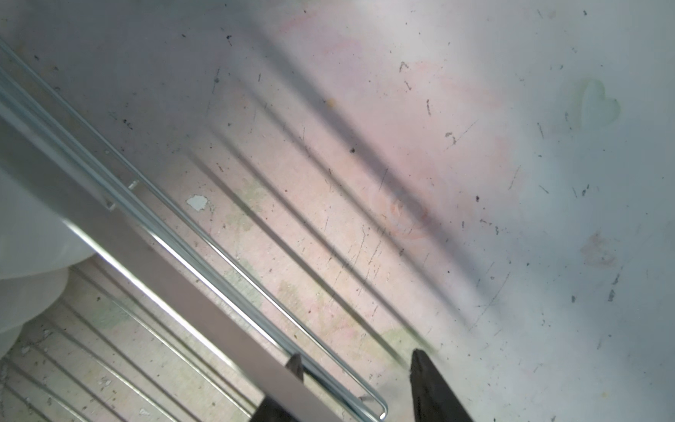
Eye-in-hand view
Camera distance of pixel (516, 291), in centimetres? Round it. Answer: 18 cm.
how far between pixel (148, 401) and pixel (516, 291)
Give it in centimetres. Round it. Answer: 27 cm.
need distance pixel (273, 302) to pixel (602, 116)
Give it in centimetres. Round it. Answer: 27 cm.
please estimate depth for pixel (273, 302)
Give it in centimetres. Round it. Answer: 18 cm.
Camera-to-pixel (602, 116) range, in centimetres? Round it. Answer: 18 cm.
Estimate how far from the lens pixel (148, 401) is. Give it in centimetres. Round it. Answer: 18 cm.
